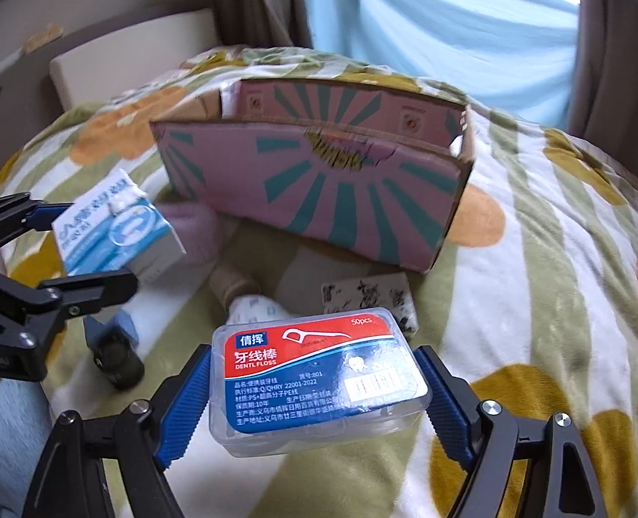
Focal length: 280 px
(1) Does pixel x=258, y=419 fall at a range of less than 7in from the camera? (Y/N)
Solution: Y.
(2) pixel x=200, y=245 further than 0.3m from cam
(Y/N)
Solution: N.
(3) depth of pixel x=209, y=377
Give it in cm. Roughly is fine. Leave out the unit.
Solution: 9
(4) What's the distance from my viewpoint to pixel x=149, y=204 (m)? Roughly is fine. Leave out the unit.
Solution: 0.14
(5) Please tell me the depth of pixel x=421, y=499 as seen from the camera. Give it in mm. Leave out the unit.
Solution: 105
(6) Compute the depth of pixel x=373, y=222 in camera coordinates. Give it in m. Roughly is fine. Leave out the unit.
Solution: 0.20
